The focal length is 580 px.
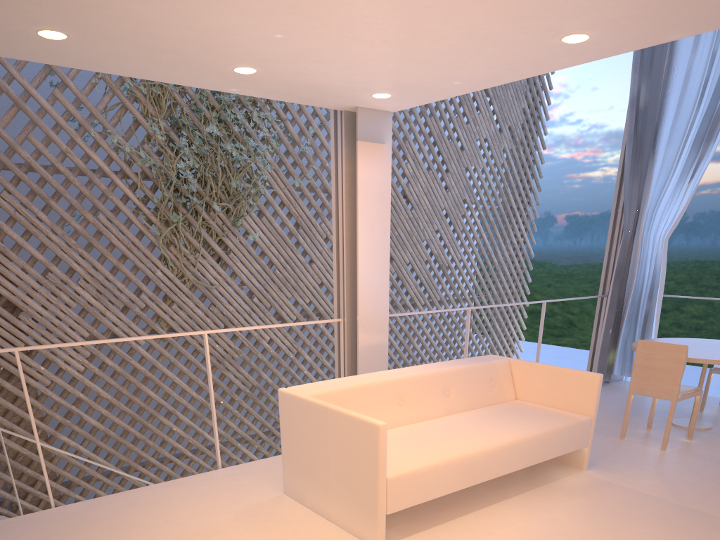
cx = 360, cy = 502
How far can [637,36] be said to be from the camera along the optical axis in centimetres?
127

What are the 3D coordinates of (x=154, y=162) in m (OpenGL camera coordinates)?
(-1.02, 1.70, -2.88)

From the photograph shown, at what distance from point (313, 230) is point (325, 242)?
18cm

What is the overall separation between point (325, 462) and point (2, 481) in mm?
2180

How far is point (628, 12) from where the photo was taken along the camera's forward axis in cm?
114

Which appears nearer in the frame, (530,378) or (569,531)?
(569,531)

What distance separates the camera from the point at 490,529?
5.47ft

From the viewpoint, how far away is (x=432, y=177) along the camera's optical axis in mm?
4357

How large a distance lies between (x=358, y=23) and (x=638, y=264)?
2.46 meters

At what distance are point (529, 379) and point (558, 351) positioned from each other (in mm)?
11516

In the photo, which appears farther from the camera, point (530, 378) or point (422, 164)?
point (422, 164)

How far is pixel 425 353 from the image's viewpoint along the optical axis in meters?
5.00

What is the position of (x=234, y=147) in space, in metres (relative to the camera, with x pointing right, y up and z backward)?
(-0.70, 1.99, -3.24)

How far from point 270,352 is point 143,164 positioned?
4.09 ft

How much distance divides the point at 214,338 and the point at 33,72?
211cm

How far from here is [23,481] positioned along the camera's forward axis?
3040 mm

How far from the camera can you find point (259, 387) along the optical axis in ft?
12.6

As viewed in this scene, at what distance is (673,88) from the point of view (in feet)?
9.24

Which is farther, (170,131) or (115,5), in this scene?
(170,131)

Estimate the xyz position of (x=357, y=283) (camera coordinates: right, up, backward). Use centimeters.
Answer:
(-1, 81, -213)

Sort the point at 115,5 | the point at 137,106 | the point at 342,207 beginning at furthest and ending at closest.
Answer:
the point at 137,106, the point at 342,207, the point at 115,5

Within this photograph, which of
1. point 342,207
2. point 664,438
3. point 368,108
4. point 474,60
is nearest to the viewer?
point 474,60

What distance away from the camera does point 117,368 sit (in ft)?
10.3
